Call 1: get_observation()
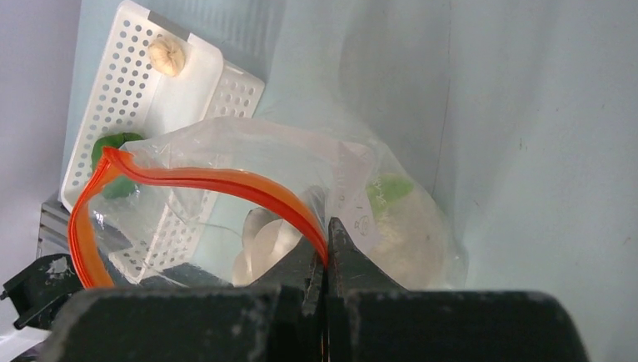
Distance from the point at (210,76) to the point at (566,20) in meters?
0.401
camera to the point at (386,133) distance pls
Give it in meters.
0.362
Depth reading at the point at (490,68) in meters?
0.313
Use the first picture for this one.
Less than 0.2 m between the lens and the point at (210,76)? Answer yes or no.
No
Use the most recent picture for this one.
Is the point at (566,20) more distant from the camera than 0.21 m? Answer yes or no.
Yes
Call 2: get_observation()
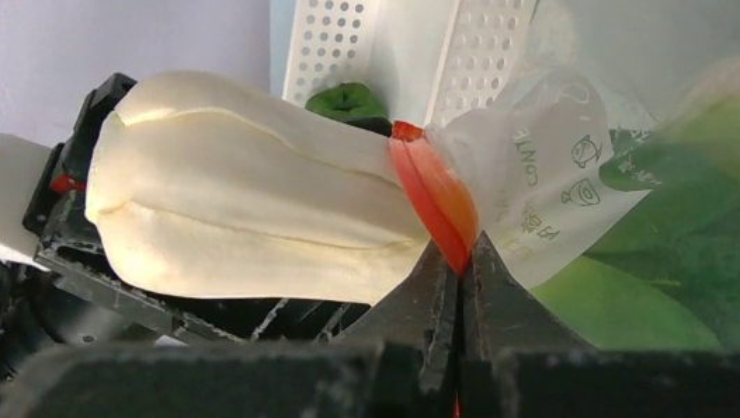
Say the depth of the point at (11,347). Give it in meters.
0.257
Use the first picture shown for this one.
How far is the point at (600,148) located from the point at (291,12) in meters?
0.341
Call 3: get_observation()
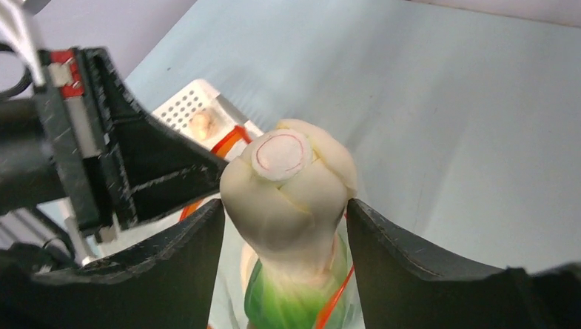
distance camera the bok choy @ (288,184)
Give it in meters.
0.129
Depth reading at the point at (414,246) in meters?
0.091
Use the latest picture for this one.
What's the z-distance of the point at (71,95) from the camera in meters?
0.142
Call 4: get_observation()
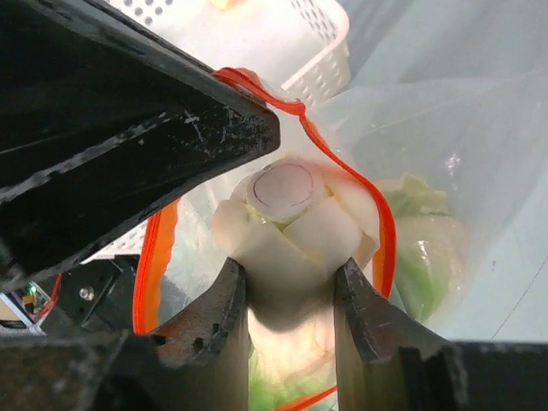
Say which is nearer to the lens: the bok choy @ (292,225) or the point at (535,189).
bok choy @ (292,225)
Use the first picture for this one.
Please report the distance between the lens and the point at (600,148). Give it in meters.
0.273
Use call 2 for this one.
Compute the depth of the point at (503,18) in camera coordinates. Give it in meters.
0.401
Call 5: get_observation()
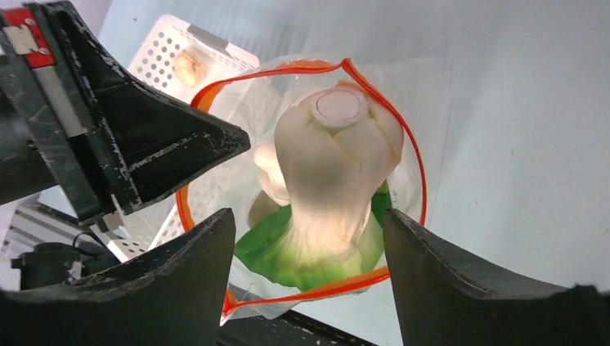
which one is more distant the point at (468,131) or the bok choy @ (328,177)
point at (468,131)
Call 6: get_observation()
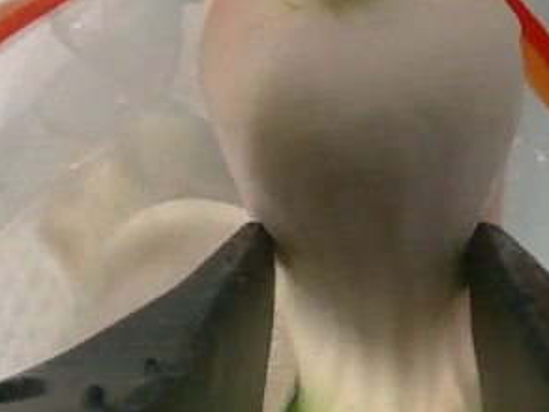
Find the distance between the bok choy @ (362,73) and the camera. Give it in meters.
0.113
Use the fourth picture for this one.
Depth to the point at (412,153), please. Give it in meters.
0.356
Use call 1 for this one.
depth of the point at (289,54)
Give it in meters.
0.423
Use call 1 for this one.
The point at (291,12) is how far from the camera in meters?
0.422
